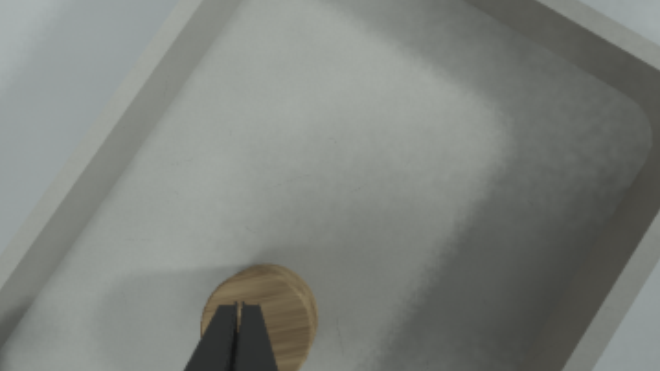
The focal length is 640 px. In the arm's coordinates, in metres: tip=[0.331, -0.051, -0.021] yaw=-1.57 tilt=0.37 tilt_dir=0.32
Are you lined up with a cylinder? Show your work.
Cylinder: at (276, 307)
Spot straight below the gripper: (252, 312)
Offset right in the image ≈ 0.006 m
Offset up in the image ≈ 0.001 m
Image right, in the arm's axes = (cos(yaw), sin(yaw)) = (cos(-1.57), sin(-1.57)) = (0.001, -1.000)
Image up, in the arm's axes = (-sin(yaw), cos(yaw)) = (1.000, 0.001)
Move = offset right × image right + offset up × image up = 0.006 × (0.001, -1.000) + 0.001 × (1.000, 0.001) = (0.001, -0.006) m
Goal = tip + move = (0.331, -0.051) + (0.001, -0.006) = (0.332, -0.057) m
Length of the move = √(0.001² + (-0.006)²) = 0.006 m
Lined up (within 0.02 m)? 0.006 < 0.02, so yes
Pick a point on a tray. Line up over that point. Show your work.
Tray: at (361, 173)
Spot straight below the gripper: (252, 312)
Offset right in the image ≈ 0.028 m
Offset up in the image ≈ 0.035 m
Image right, in the arm's axes = (cos(yaw), sin(yaw)) = (cos(-1.57), sin(-1.57)) = (0.001, -1.000)
Image up, in the arm's axes = (-sin(yaw), cos(yaw)) = (1.000, 0.001)
Move = offset right × image right + offset up × image up = 0.028 × (0.001, -1.000) + 0.035 × (1.000, 0.001) = (0.035, -0.028) m
Goal = tip + move = (0.331, -0.051) + (0.035, -0.028) = (0.366, -0.079) m
Length of the move = √(0.035² + (-0.028)²) = 0.045 m
Lined up to begin with (within 0.02 m)? 0.045 ≥ 0.02, so no
